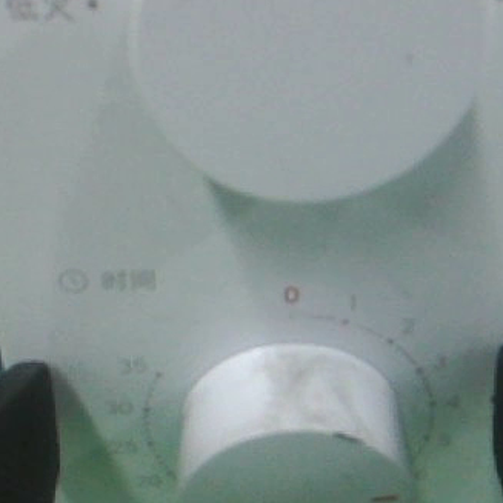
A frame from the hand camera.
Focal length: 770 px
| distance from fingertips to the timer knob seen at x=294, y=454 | 1 centimetre |
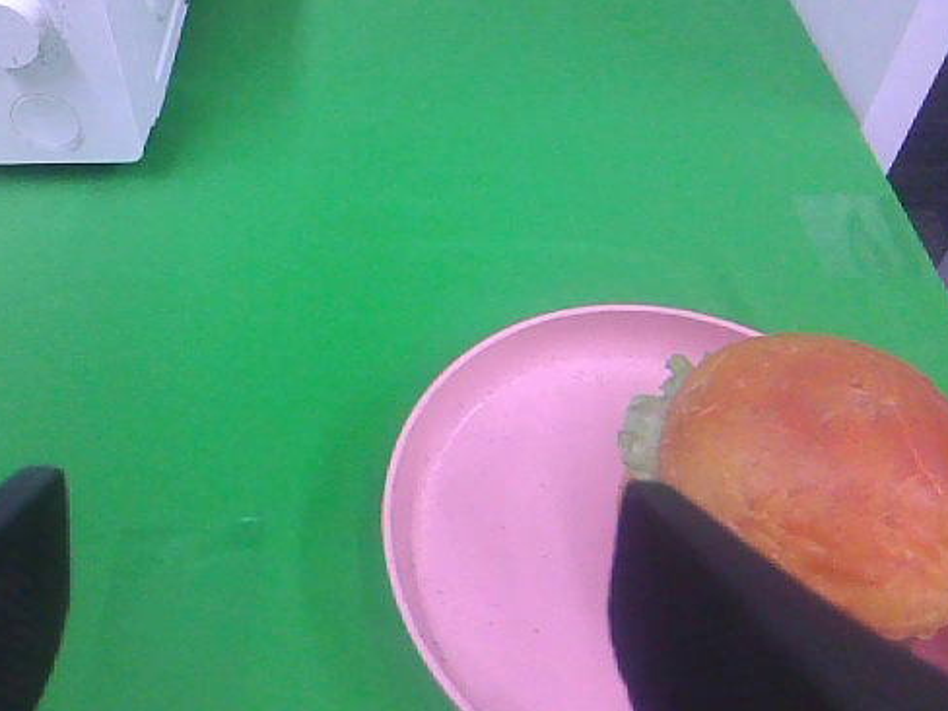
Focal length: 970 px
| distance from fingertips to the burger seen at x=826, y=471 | 17 centimetres |
